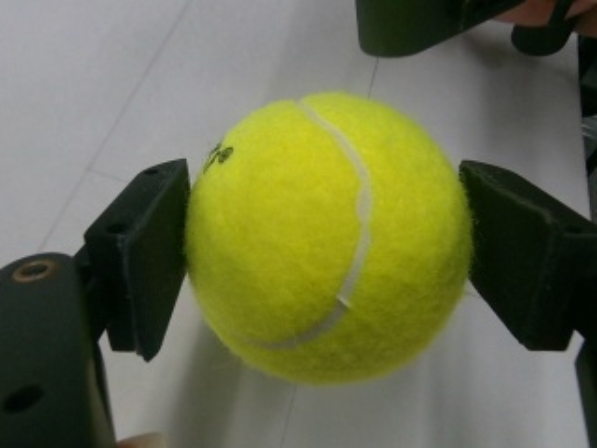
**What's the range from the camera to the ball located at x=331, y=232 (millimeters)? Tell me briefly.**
The depth of the ball located at x=331, y=232 is 78 mm.

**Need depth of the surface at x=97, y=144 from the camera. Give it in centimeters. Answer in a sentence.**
Relative to the camera, the surface at x=97, y=144 sits at a depth of 15.2 cm.

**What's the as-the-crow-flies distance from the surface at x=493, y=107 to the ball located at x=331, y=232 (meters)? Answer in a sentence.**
The real-world distance between the surface at x=493, y=107 and the ball located at x=331, y=232 is approximately 0.163 m.

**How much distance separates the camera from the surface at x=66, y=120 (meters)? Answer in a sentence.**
The surface at x=66, y=120 has a depth from the camera of 0.154 m.

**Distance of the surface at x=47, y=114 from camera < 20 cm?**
yes

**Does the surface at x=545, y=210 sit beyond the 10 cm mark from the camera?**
no

